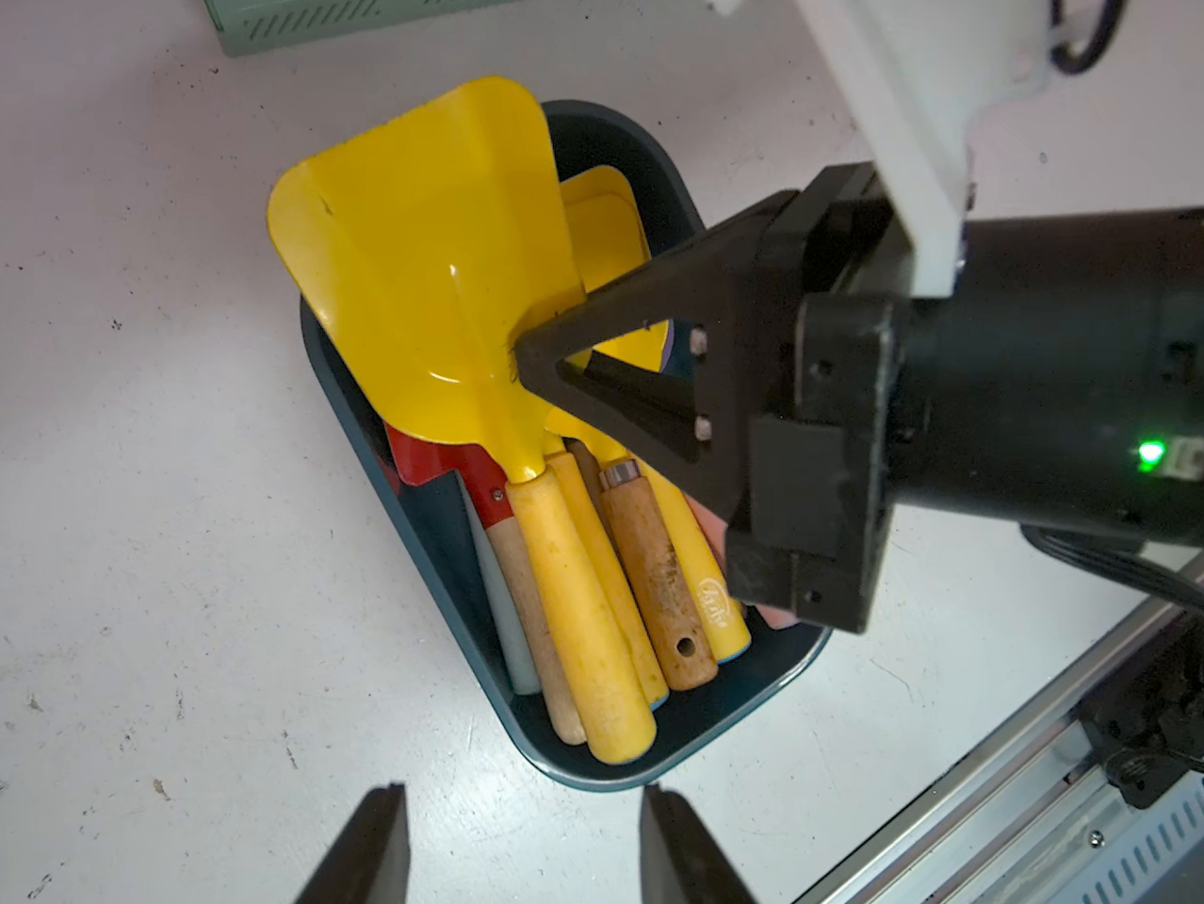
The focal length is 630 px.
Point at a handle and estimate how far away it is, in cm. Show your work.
Position in the image: (588, 637)
Endpoints: (535, 478), (630, 760)
Apparent size = √((630 - 535)² + (760 - 478)²) = 298 px
Real size ≈ 10.8 cm
Distance = focal length · real size / apparent size = 630 · 10.8 / 298 = 22.8 cm
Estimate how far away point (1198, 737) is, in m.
0.366
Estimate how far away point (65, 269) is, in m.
0.274
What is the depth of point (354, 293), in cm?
17.9
